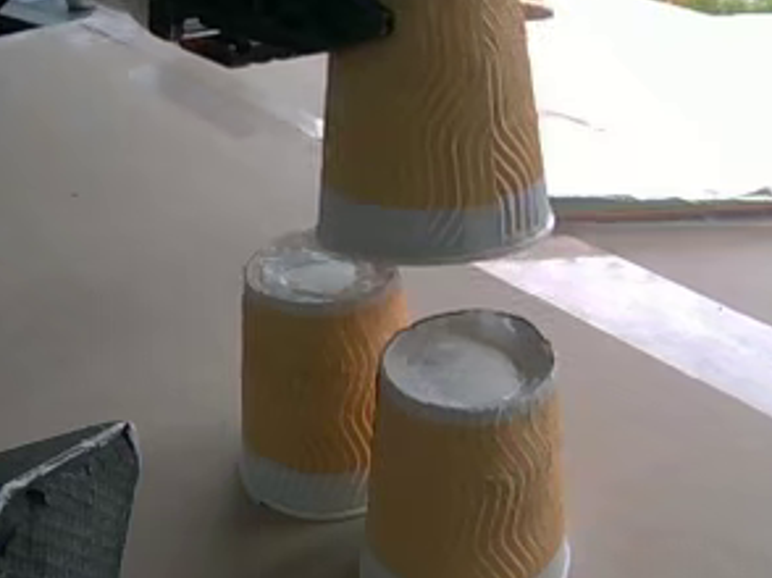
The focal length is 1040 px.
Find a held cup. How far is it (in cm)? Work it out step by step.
Pixel: (429, 103)
Edge pixels: (326, 95), (534, 95)
Span in pixels = 534 - 326 = 208 px
True span ≈ 6.2 cm
Distance = focal length × true span / span in pixels = 1040 × 6.2 / 208 = 31.0 cm
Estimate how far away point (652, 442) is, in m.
0.399
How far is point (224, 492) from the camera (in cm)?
38.0
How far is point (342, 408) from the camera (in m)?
0.350
